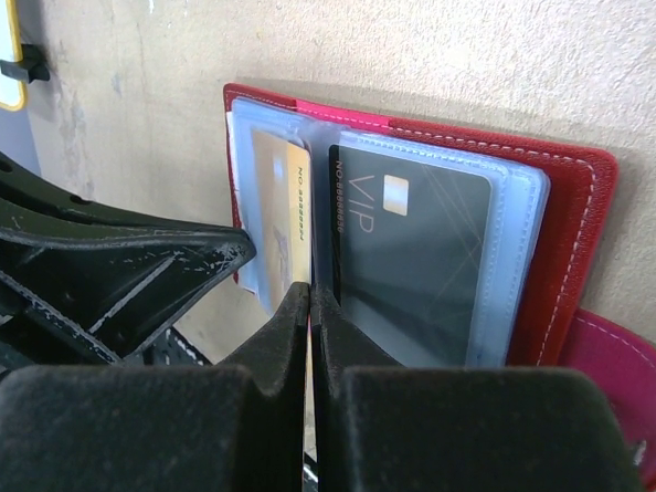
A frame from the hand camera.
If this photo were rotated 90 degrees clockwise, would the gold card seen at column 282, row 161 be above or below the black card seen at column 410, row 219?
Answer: above
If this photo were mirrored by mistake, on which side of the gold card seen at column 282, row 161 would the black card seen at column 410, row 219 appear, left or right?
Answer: left
